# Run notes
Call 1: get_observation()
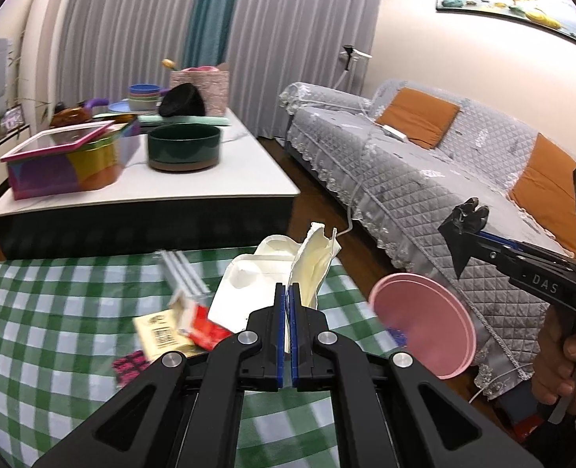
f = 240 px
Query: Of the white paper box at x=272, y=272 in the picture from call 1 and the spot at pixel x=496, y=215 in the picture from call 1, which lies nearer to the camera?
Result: The white paper box at x=272, y=272 in the picture from call 1.
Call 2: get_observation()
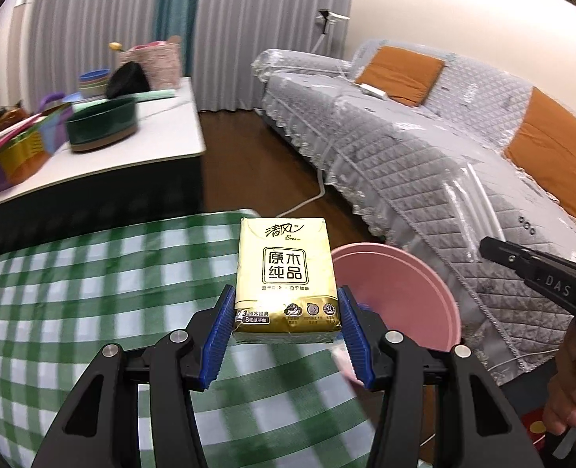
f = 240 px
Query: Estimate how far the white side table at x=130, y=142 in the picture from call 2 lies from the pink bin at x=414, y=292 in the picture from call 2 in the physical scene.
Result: Roughly 54.5 cm in a straight line.
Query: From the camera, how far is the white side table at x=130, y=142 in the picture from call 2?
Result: The white side table at x=130, y=142 in the picture from call 2 sits about 30.2 cm away.
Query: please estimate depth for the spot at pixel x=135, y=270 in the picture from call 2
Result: About 24.9 cm.
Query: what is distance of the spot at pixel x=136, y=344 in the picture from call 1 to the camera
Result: Around 22.2 cm.
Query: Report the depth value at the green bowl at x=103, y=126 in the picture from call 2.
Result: 26.3 cm, roughly.
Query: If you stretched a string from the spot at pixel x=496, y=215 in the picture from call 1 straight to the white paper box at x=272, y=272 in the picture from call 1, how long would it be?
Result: Around 75.1 cm.
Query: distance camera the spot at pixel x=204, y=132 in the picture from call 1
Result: Approximately 43.3 cm.
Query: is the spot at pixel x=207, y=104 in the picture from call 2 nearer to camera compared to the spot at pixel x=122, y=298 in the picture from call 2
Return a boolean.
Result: false
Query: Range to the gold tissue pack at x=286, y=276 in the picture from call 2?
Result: Somewhere near 12.0 cm.
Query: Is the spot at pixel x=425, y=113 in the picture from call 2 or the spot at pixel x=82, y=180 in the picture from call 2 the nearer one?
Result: It looks like the spot at pixel x=82, y=180 in the picture from call 2 is nearer.
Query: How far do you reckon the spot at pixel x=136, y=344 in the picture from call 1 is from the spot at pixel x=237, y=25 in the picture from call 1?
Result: Best guess: 223.0 cm.
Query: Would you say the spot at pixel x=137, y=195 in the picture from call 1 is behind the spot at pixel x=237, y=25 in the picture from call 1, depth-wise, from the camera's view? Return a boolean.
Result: false
